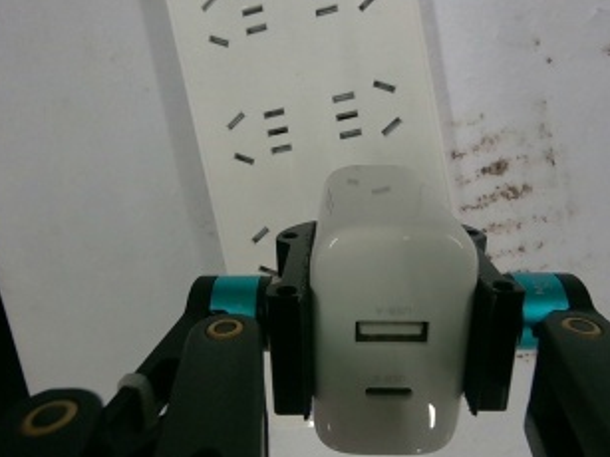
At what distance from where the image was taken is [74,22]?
196 millimetres

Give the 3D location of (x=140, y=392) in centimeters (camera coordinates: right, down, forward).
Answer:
(-2.5, 2.5, 6.6)

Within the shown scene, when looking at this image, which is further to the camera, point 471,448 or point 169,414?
point 471,448

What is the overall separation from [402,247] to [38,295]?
207 mm

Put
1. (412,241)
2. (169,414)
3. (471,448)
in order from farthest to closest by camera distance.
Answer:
(471,448), (412,241), (169,414)

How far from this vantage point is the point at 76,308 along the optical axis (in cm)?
21.4

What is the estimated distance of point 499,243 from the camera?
0.170 m

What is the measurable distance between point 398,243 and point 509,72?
12.4 cm

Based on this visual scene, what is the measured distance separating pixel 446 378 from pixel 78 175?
7.38 inches

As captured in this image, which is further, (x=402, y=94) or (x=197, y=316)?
(x=402, y=94)

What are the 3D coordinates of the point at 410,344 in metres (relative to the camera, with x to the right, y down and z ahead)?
(0.020, 0.022, 0.081)

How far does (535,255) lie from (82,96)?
207 millimetres

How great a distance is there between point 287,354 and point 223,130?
10.2 cm

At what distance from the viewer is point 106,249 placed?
20.7 centimetres

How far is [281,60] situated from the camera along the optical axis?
151 mm

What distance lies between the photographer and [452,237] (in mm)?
75

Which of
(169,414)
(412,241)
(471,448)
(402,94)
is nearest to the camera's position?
(169,414)

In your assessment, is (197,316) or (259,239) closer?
(197,316)

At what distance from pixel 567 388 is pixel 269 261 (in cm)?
11.5

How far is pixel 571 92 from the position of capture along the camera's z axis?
6.23 inches

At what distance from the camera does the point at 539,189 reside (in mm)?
165

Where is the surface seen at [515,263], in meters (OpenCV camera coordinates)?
(0.086, 0.014, 0.170)

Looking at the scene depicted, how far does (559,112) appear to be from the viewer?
160 mm
